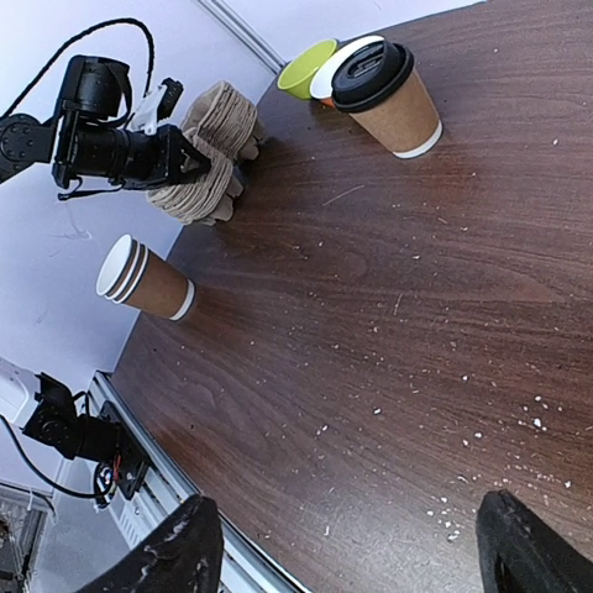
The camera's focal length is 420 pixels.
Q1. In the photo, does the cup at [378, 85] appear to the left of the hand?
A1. no

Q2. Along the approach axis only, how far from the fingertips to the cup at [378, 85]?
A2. Around 31.4 cm forward.

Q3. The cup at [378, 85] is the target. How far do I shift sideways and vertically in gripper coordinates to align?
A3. Move the gripper 3.0 cm right and 12.1 cm up.

